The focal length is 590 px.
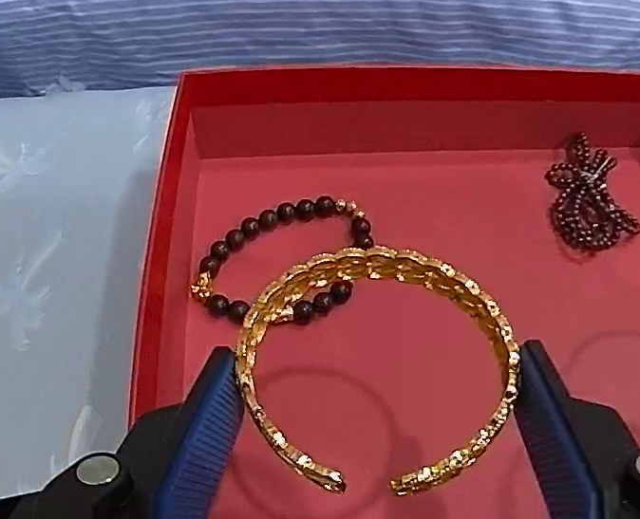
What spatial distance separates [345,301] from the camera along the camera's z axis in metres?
0.216

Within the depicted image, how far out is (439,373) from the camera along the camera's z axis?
0.201 meters

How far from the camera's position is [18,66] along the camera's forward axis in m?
0.314

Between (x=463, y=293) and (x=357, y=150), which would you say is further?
(x=357, y=150)

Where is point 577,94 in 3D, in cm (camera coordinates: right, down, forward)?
(11.6, -7.3, 23.7)

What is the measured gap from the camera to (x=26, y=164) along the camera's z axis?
259mm

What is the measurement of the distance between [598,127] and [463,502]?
0.608 feet

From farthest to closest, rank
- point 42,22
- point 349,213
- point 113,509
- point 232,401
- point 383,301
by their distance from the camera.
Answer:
point 42,22, point 349,213, point 383,301, point 232,401, point 113,509

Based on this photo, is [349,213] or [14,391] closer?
[14,391]

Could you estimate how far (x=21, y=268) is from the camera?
22.5cm

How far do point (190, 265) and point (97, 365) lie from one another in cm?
5.3

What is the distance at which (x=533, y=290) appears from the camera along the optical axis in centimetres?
22.0

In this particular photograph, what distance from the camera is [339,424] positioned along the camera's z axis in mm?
190

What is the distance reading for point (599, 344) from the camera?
0.673ft

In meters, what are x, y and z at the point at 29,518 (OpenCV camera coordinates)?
(-0.043, 0.039, 0.072)

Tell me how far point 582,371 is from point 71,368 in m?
0.189

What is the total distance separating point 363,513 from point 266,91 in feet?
0.533

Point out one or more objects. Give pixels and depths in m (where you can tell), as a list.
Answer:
- braided gold cuff bangle (268, 306)
- dark bead bracelet (235, 245)
- red box (168, 155): 0.196 m
